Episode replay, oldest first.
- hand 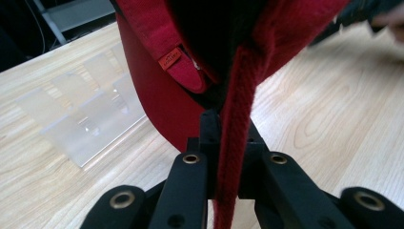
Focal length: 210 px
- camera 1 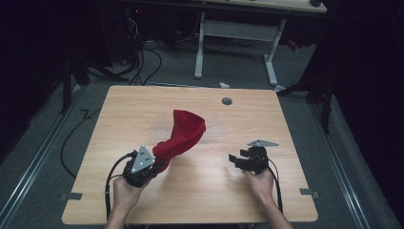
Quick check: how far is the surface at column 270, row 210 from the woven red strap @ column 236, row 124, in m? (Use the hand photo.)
0.032 m
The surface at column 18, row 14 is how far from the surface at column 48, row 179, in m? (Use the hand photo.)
1.736 m
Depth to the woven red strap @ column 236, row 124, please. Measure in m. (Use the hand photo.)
0.063 m
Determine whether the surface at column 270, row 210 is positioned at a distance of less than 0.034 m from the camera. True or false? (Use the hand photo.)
false
